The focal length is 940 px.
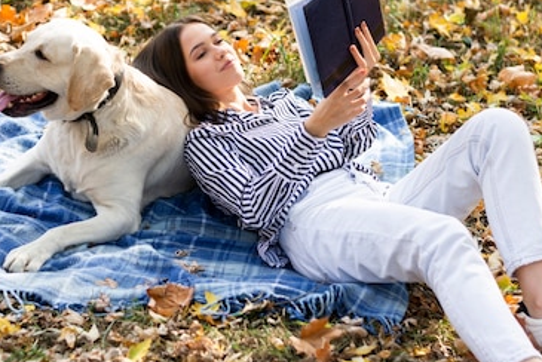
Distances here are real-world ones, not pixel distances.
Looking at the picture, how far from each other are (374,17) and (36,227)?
1.72 meters

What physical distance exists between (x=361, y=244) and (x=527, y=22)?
3.61 m

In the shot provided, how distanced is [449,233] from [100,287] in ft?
4.43

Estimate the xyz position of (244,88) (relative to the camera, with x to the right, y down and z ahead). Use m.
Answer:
(-0.13, -0.45, 4.58)

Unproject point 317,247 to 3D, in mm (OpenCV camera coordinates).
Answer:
(178, 257, 3669)

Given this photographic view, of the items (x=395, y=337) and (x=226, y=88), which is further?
(x=226, y=88)

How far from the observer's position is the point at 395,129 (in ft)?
17.0

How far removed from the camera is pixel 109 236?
13.0ft

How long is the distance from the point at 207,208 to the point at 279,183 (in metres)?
0.63

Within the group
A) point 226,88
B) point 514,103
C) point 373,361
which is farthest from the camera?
point 514,103

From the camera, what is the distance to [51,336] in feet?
11.1

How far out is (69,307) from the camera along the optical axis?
3.51 m

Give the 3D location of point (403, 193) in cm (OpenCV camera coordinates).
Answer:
(54, 5, 386)

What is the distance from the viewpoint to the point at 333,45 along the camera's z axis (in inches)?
147

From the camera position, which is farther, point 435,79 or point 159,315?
point 435,79

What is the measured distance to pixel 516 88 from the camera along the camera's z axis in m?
5.84

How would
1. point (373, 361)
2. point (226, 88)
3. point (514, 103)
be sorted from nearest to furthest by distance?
point (373, 361) < point (226, 88) < point (514, 103)

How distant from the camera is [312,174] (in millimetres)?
3838

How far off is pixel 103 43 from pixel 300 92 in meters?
1.60

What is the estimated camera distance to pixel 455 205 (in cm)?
373

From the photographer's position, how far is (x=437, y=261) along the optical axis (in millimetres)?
3231

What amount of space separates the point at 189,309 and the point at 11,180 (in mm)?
1268
